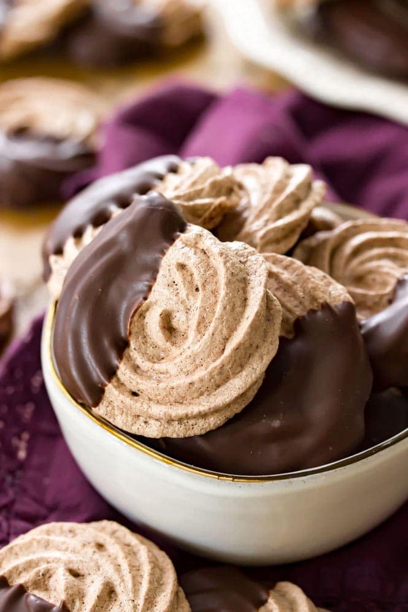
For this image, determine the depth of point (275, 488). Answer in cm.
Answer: About 29.5 centimetres
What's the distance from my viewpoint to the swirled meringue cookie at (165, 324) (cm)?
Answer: About 29.6 centimetres
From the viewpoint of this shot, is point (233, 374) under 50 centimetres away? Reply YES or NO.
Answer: YES
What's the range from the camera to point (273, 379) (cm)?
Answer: About 29.8 centimetres
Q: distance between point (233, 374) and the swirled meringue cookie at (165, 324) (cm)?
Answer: About 2.2 centimetres
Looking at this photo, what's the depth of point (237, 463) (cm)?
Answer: About 29.6 centimetres
